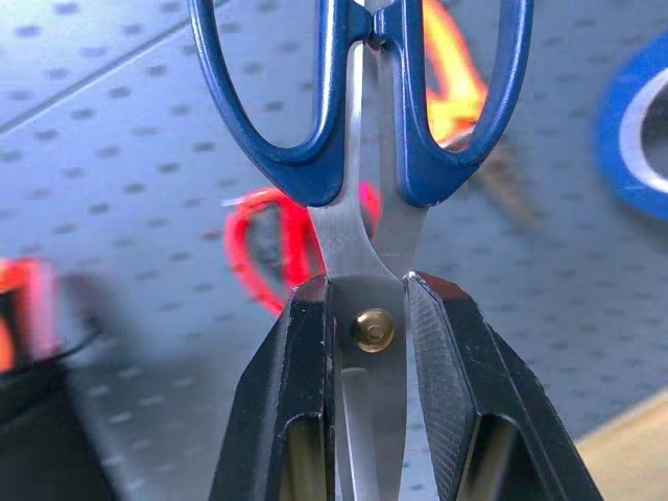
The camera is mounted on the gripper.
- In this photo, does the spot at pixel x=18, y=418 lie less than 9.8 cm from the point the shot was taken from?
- no
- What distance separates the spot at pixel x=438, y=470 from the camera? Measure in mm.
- 74 mm
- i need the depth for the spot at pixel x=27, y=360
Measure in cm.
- 20.6 cm
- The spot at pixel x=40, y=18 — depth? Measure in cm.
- 23.6 cm
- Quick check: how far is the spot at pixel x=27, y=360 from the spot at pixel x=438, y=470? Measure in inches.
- 8.5 in
